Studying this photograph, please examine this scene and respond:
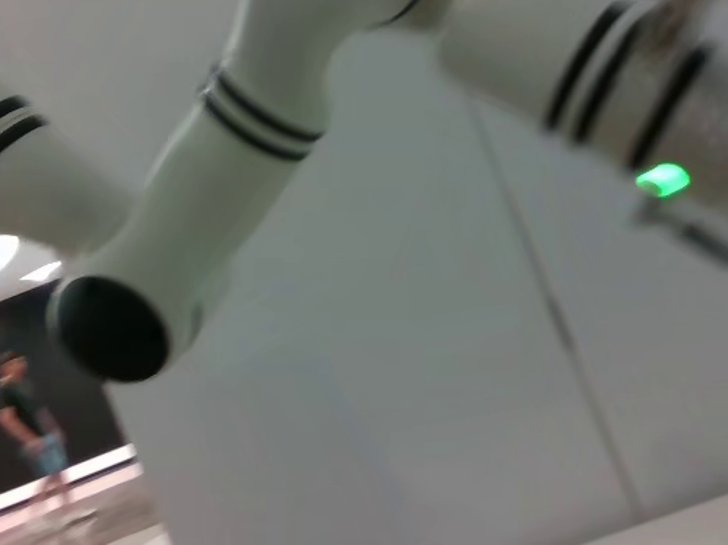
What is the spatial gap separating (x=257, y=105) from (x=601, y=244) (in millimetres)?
417

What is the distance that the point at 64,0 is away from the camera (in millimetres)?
747

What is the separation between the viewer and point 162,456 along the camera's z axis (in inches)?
31.17

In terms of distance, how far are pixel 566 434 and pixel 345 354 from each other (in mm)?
202

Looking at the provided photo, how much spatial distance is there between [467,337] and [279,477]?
0.208m

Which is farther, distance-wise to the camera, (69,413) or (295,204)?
(69,413)

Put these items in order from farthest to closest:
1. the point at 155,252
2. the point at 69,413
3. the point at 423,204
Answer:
the point at 69,413 > the point at 423,204 > the point at 155,252

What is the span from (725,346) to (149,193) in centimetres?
52.5

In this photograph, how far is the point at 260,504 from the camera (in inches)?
31.06

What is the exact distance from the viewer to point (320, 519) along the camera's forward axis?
30.96 inches

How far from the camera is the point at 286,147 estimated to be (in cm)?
43.9

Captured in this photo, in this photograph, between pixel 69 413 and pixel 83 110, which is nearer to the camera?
pixel 83 110

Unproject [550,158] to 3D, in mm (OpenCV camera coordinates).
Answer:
(157, -96, 747)

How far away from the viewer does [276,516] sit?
789mm

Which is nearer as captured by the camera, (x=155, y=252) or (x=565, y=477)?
(x=155, y=252)

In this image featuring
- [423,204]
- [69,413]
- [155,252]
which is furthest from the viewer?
[69,413]

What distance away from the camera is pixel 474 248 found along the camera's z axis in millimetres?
757

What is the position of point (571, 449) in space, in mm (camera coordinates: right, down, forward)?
(177, 152, 768)

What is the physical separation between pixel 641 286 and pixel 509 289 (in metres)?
0.109

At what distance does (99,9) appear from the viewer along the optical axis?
2.449ft

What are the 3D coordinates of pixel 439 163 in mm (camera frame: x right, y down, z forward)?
(64, -93, 751)

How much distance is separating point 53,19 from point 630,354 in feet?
1.865

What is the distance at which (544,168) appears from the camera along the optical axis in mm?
748
